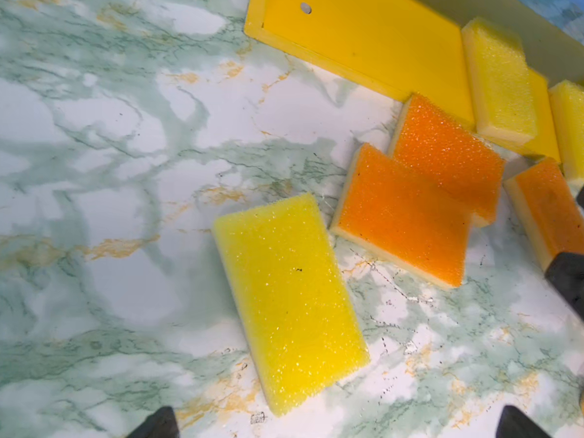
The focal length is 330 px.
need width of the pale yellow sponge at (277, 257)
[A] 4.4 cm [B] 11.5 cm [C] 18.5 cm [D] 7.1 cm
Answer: D
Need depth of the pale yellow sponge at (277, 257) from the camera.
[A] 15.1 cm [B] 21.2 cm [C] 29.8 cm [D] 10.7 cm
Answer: B
